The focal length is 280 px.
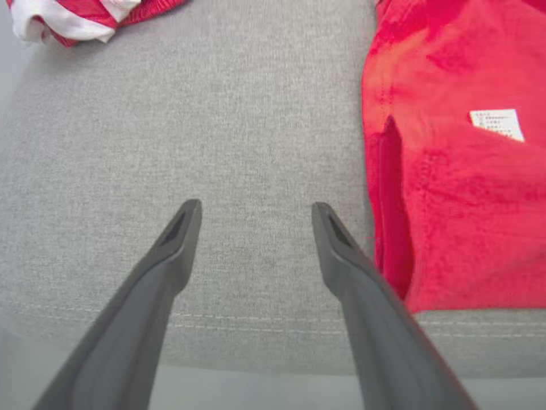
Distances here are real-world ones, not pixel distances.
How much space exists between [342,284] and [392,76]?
0.145 m

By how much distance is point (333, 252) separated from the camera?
0.086 meters

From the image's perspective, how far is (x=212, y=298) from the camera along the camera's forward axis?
16.4 cm

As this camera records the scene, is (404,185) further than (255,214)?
No

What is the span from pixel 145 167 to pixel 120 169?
0.058ft

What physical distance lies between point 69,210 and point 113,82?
105 millimetres

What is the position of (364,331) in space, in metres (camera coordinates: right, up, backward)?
(0.022, -0.031, -0.070)

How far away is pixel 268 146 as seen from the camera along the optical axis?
0.576 feet

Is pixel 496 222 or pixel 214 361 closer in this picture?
pixel 496 222

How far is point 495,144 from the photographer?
143mm

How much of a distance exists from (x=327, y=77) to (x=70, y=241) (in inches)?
7.89

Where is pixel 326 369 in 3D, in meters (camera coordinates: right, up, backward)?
(0.032, -0.099, -0.172)

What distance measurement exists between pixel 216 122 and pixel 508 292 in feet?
0.613

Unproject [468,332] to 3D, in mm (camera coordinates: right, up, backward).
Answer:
(106, -69, -158)

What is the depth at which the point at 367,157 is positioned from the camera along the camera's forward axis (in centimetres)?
16.5

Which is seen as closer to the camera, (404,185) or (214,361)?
(404,185)

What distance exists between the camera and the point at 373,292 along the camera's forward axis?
7.4 cm

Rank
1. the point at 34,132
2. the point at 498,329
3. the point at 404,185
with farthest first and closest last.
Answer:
the point at 34,132 > the point at 498,329 > the point at 404,185

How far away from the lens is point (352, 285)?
3.10 inches

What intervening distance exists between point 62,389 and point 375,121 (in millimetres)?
177

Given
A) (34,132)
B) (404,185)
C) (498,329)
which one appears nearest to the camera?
(404,185)

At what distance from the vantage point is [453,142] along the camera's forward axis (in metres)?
0.139

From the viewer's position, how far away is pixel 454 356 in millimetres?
165
